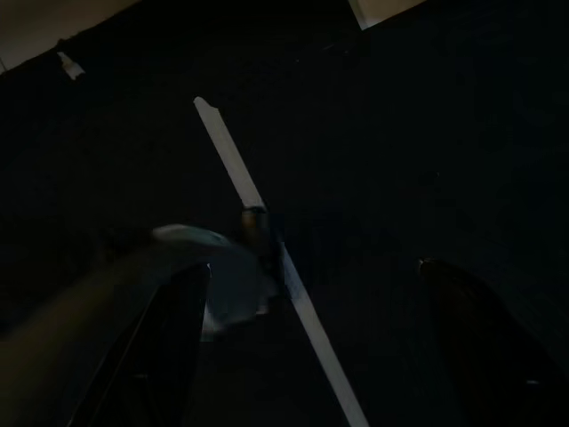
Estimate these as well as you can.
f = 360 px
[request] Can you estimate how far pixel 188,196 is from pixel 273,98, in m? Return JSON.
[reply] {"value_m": 0.219}
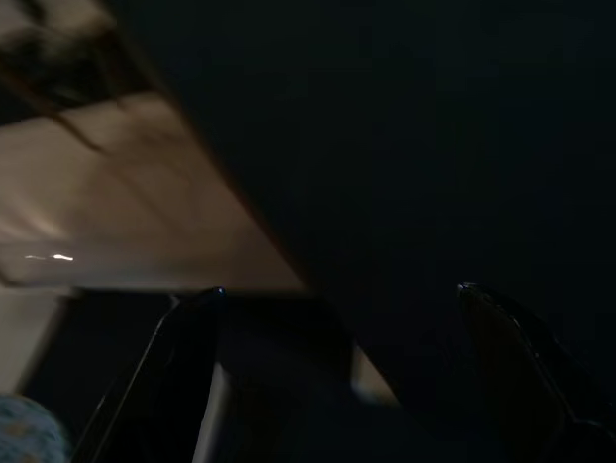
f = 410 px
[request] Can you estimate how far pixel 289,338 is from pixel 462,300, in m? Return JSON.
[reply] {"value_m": 0.818}
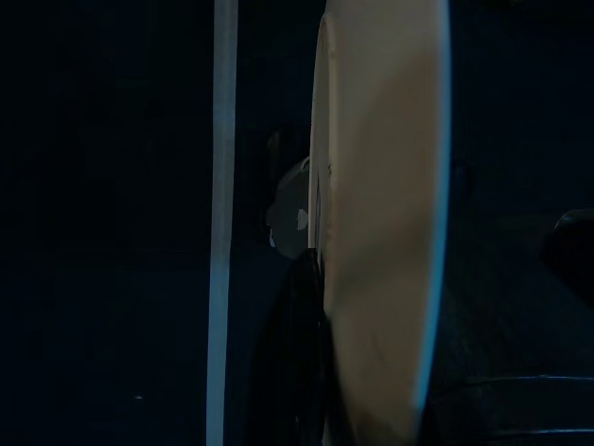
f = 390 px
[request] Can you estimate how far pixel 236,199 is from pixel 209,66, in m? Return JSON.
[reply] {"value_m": 0.199}
